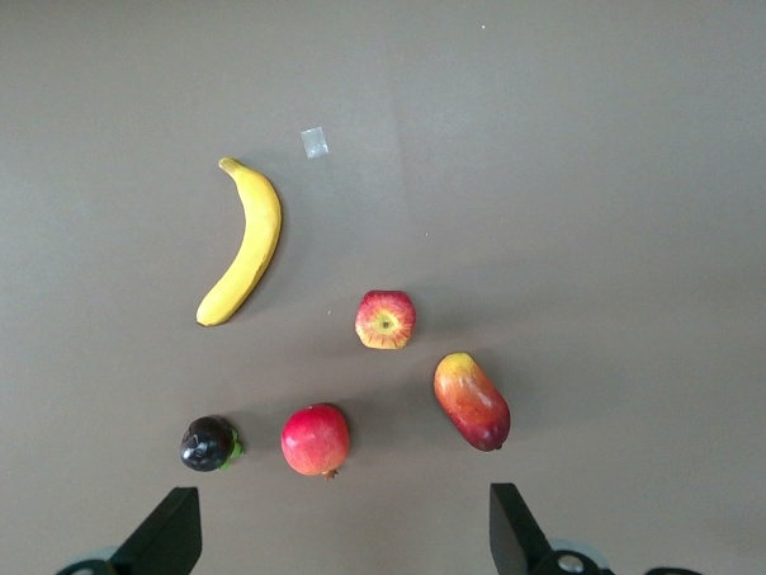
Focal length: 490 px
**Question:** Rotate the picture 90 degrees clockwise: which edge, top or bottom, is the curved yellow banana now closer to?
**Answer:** Top.

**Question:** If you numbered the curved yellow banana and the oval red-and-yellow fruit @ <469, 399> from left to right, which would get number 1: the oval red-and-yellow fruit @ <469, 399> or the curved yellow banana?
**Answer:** The curved yellow banana.

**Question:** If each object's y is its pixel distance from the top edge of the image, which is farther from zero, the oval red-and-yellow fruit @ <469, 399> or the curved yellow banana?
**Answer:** The oval red-and-yellow fruit.

